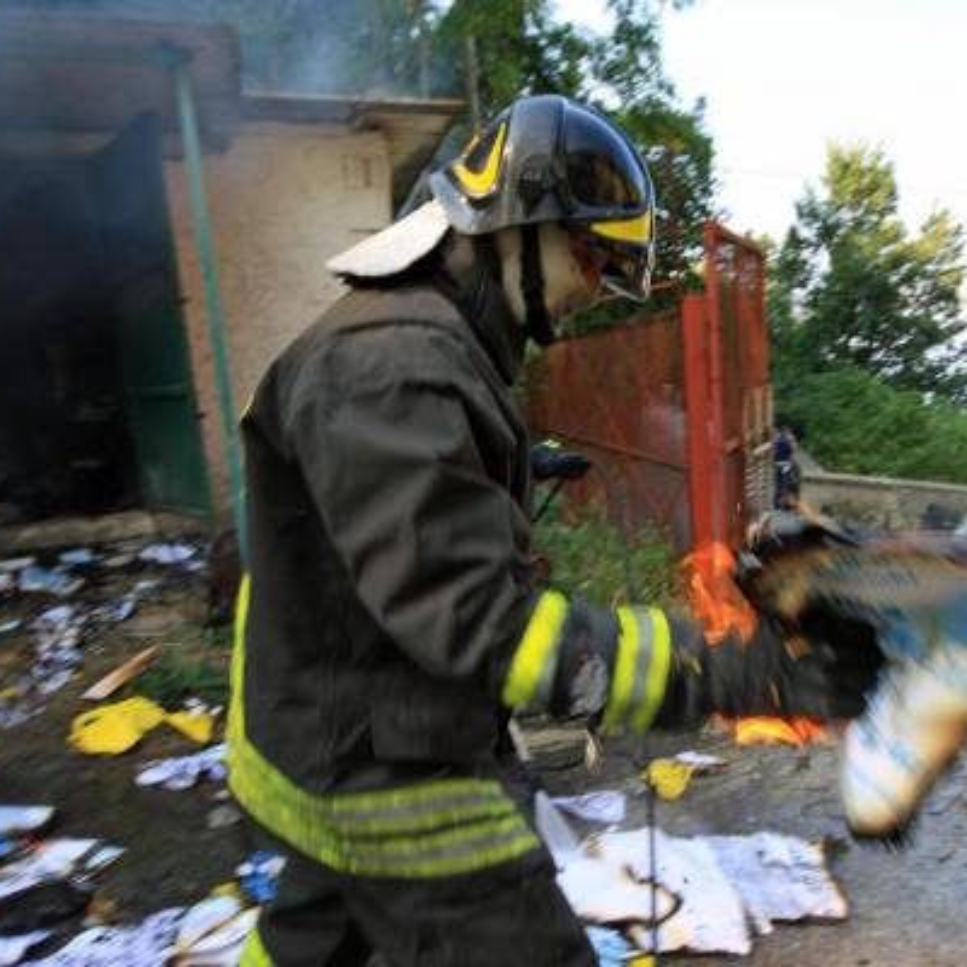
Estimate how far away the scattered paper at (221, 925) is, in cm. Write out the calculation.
Opposite edges: (179, 928), (256, 917)
Physical size: about 21.5 cm
Size in pixels = sqrt((256 - 179)^2 + (928 - 917)^2) = 78 px
Focal length: about 880 px
Depth = focal length * physical size / size in pixels = 880 * 21.5 / 78 = 242.6 cm
